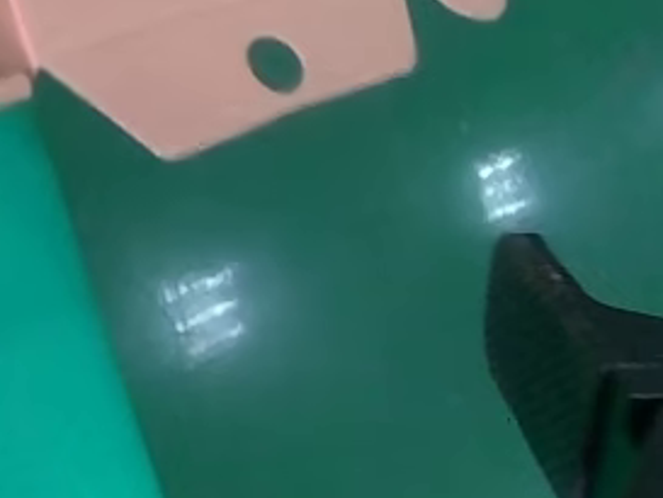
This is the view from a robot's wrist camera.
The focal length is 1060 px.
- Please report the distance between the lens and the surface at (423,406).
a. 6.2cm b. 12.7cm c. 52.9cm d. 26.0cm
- c
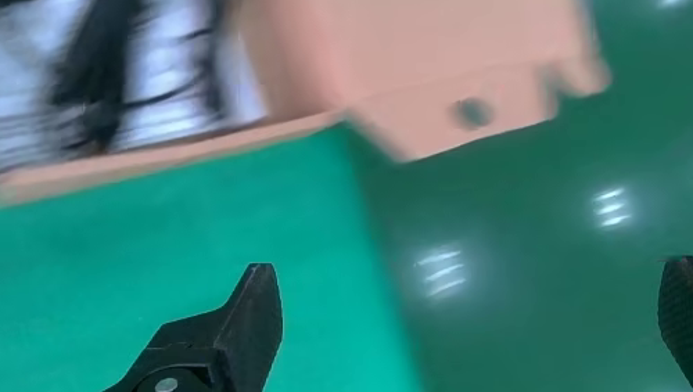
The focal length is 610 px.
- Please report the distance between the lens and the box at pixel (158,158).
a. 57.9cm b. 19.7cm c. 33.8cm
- c
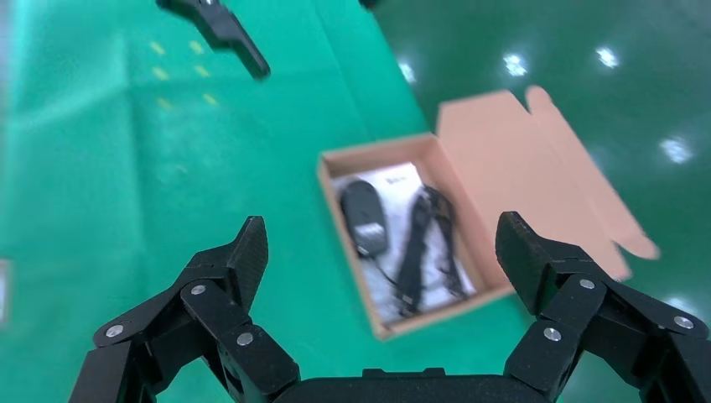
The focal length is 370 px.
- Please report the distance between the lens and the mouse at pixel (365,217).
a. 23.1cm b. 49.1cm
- b
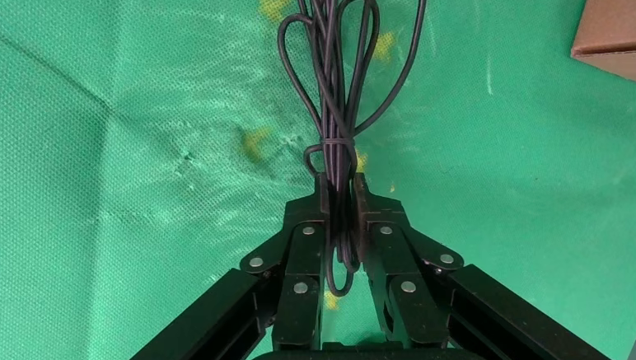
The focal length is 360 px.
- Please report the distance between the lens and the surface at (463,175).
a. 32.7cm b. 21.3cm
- b
